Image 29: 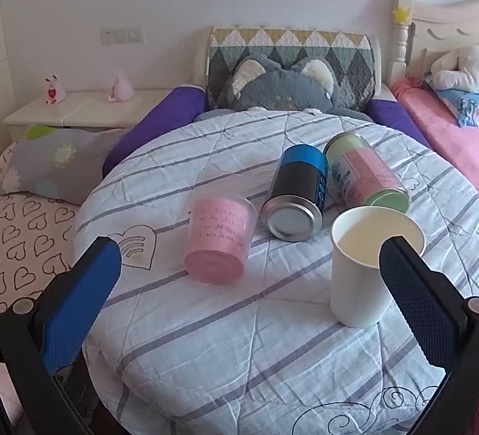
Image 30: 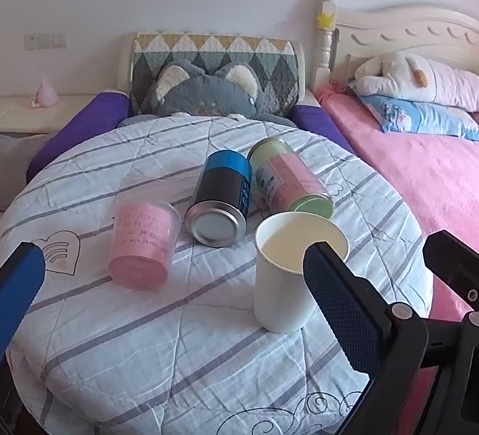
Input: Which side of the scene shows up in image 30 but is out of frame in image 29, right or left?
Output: Right.
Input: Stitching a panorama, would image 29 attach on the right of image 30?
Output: No.
